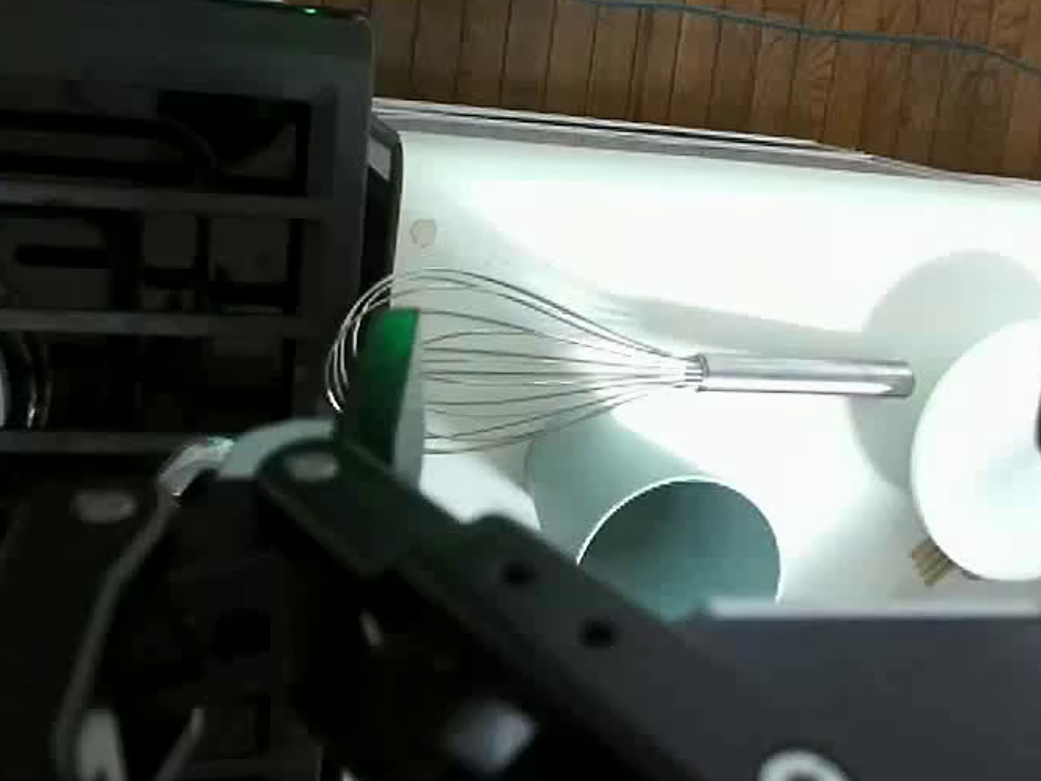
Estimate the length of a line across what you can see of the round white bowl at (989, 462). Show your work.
Actual size: about 12.3 cm
Edges: (971, 348), (1022, 579)
Apparent size = sqrt((1022 - 971)^2 + (579 - 348)^2) = 237 px
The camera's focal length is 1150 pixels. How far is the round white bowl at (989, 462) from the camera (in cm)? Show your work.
Distance = focal length * actual size / apparent size = 1150 * 12.3 / 237 = 59.7 cm
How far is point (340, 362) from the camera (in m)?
0.49
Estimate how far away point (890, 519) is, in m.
0.61
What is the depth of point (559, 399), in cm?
54.6
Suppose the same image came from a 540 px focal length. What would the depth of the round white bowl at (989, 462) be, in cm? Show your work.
Distance = focal length * actual size / apparent size = 540 * 12.3 / 237 = 28.0 cm
